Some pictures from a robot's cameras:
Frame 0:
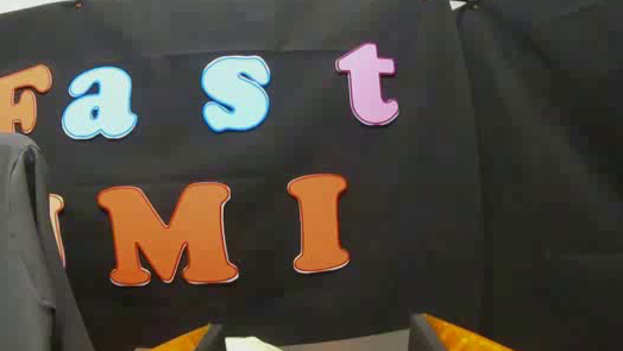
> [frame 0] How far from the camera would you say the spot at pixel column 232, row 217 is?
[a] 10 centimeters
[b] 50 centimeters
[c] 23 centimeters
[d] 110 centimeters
[d] 110 centimeters
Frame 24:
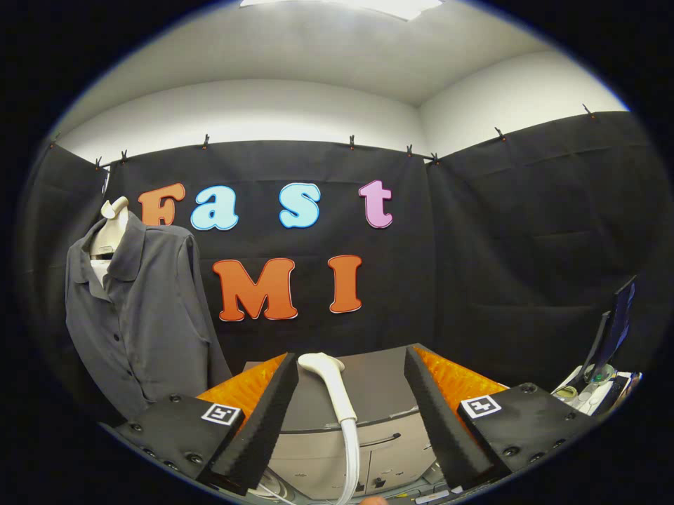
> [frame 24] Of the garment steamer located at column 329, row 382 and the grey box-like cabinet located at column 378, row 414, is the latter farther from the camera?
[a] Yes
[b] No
[b] No
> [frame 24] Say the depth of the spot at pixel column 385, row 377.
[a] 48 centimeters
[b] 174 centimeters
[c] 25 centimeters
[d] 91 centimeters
[a] 48 centimeters
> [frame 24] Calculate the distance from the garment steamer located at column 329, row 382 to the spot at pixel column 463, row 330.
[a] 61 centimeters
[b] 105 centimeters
[b] 105 centimeters
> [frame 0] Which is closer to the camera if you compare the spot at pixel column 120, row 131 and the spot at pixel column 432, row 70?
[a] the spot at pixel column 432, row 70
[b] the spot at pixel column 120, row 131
[b] the spot at pixel column 120, row 131
